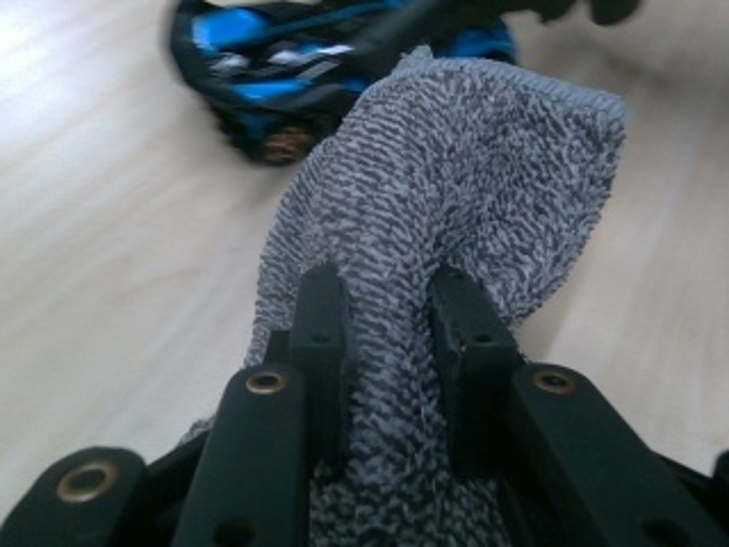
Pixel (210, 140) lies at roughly 19.3 centimetres from the camera.
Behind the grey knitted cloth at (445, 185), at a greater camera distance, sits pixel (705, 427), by 7.4 centimetres.
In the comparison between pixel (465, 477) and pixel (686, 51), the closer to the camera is pixel (465, 477).
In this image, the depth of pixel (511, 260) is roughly 9.4 centimetres.
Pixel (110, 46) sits 21.1 centimetres from the camera.
